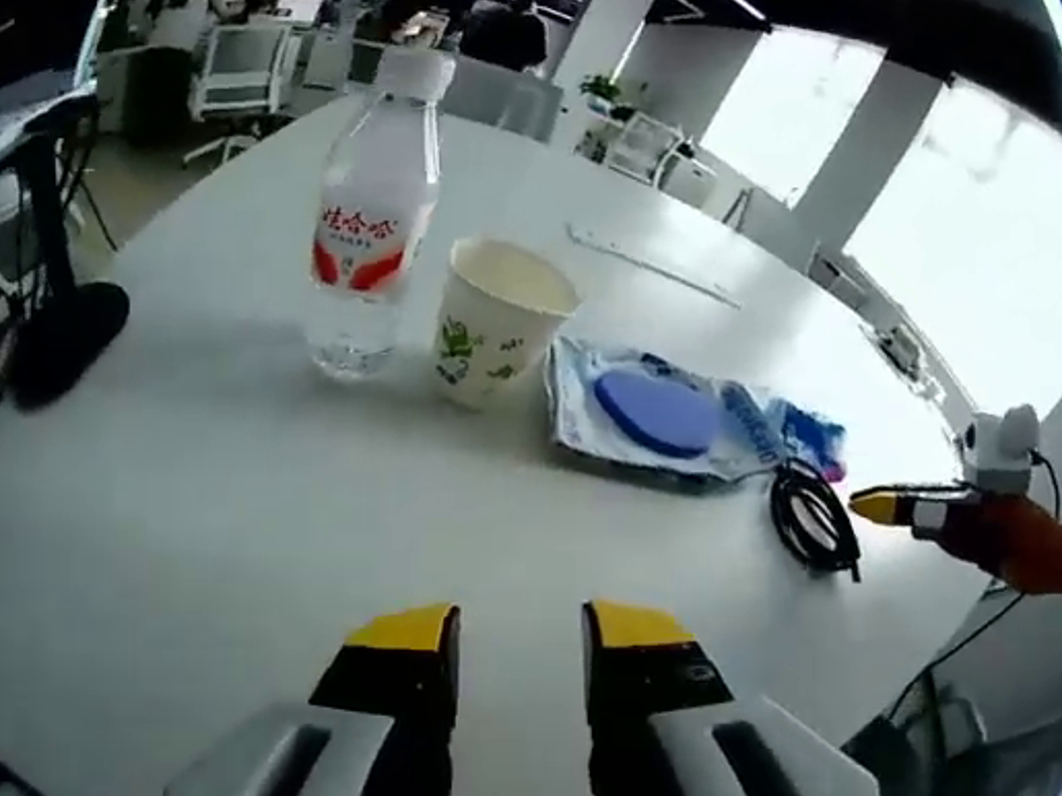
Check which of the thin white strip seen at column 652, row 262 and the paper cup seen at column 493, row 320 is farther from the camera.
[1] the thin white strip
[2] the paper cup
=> [1] the thin white strip
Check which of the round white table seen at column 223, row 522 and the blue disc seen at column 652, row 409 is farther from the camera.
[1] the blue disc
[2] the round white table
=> [1] the blue disc
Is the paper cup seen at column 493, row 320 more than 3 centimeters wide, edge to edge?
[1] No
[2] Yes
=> [2] Yes
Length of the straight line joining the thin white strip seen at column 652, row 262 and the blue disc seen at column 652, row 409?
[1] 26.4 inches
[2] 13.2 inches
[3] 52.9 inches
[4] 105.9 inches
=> [2] 13.2 inches
